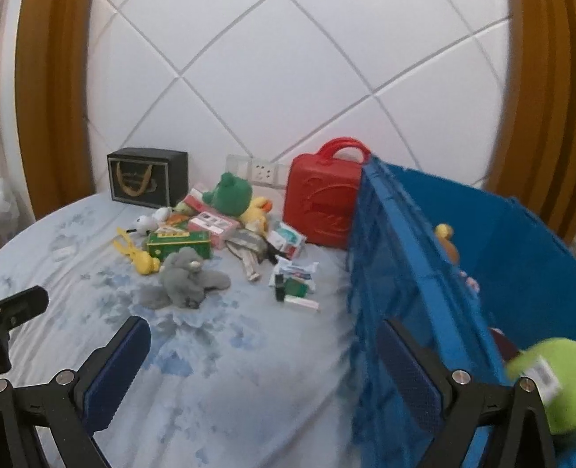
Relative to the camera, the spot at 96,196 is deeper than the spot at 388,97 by 0.171 m.
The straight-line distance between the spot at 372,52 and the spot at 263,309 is 0.700 m.
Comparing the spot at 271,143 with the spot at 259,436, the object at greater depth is the spot at 271,143.
